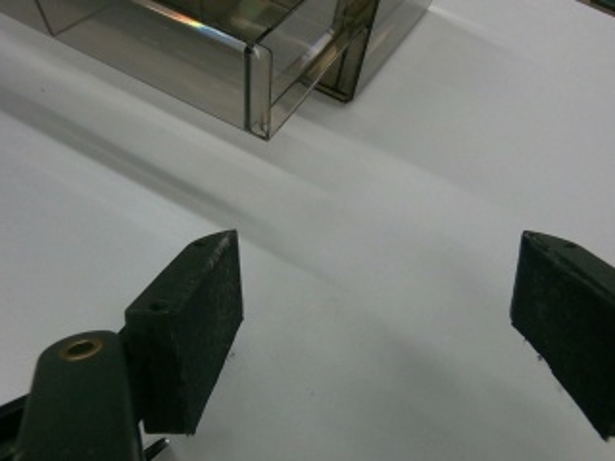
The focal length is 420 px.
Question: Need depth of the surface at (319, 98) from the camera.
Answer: 19 cm

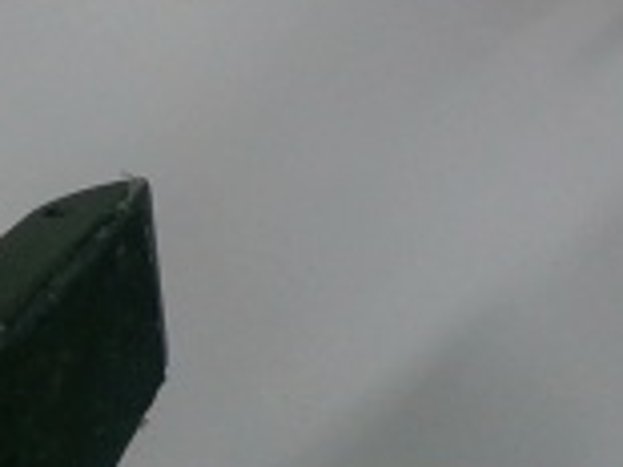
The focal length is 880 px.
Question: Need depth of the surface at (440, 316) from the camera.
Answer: 15 cm

